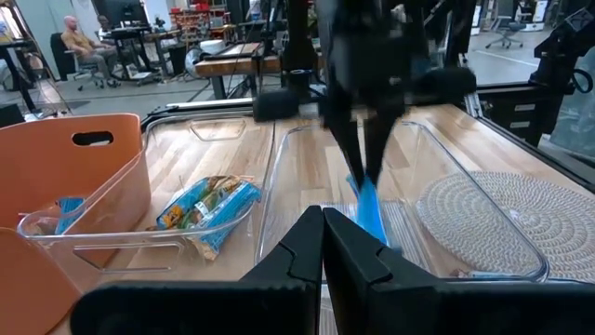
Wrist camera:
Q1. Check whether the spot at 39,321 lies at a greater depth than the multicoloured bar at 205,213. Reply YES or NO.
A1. NO

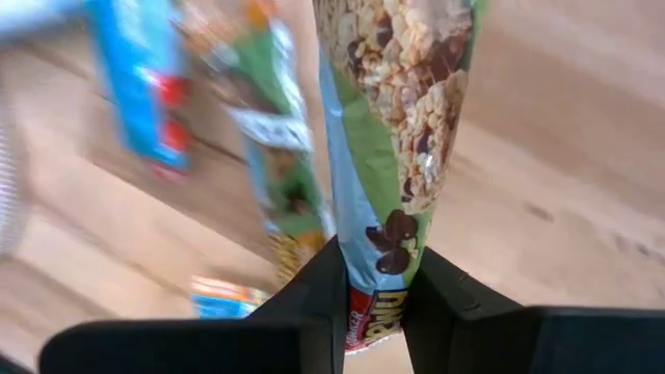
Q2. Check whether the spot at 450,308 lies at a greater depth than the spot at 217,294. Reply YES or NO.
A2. NO

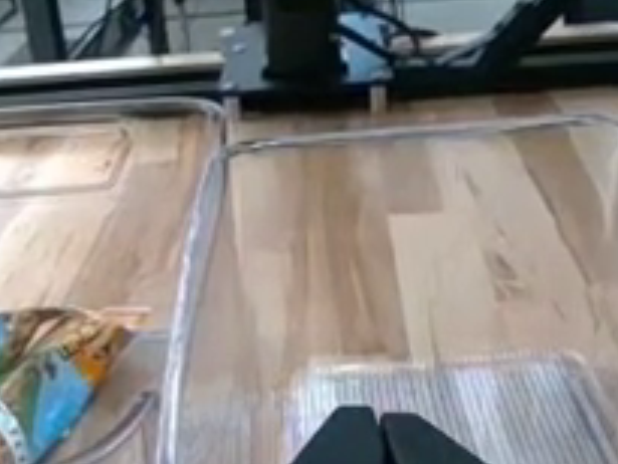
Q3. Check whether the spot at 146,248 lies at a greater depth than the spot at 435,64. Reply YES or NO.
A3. NO

